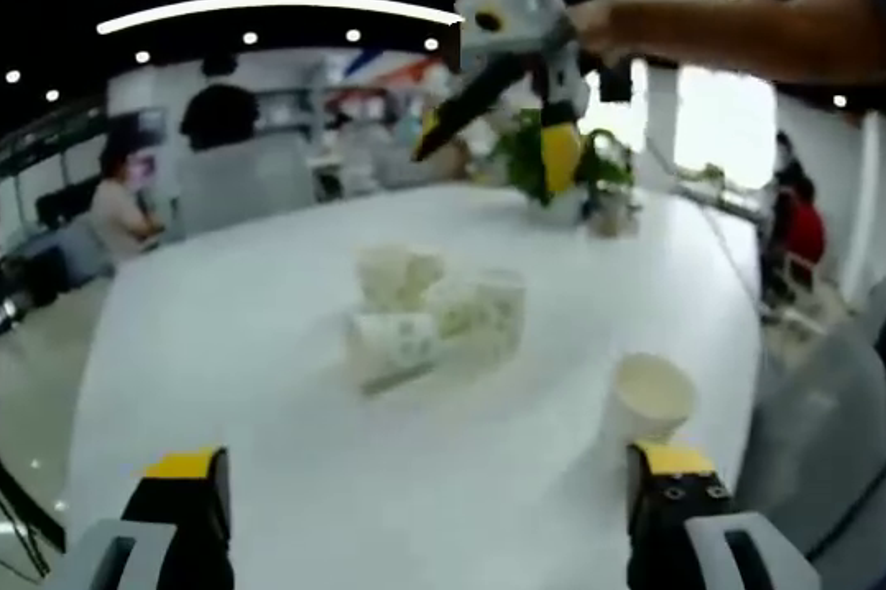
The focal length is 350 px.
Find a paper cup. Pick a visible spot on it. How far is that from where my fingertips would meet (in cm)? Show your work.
Where the fingertips would meet: pixel (410, 437), depth ≈ 12.4 cm
Paper cup: pixel (388, 345), depth ≈ 32.8 cm
Forward = object depth - fingertip depth = 32.8 - 12.4 = 20.4 cm
Right of the fingertips ≈ -2.4 cm
Down from the fingertips ≈ -1.0 cm
Total distance = √(forward² + right² + down²) = √(20.4² + (-2.4)² + (-1.0)²) = 20.6 cm
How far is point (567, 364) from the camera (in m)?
0.37
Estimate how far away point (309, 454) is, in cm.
27.0
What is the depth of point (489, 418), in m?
0.31
